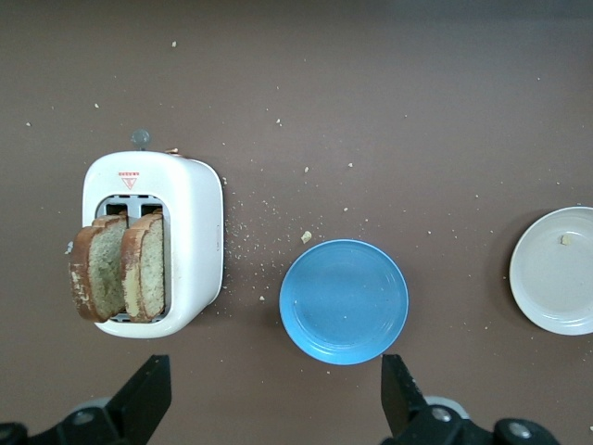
Question: From this photo, how wide is the blue plate at x=345, y=291?
Answer: About 19.7 centimeters

Question: How far is the blue plate at x=345, y=291 from me, looking through this camera?
Answer: About 56.6 centimeters

Question: How far off is the white toaster at x=139, y=183 from the slice at x=95, y=269?
Answer: About 10.7 centimeters

